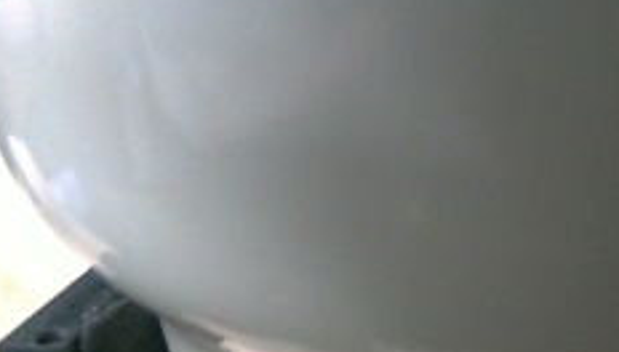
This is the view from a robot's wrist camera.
**Depth reading at the tumbler at x=441, y=121? Use cm. Roughly is fine. Number only.**
4

**Estimate the distance between the camera and the point at x=62, y=281. Use cm. Roughly is fine. Number only.**
29

**The point at x=550, y=284 — depth? Use cm. Roughly is fine. Number only.**
4

**how far away is the point at x=185, y=212 from the camera in this shot
Use cm. Roughly is fine. Number only.**
5

**I need to know if the point at x=33, y=41 is closer than 9.4 cm to the camera.**
Yes.

**How far away from the viewer does the point at x=249, y=44 sit? Use cm. Roughly is fine. Number only.**
5

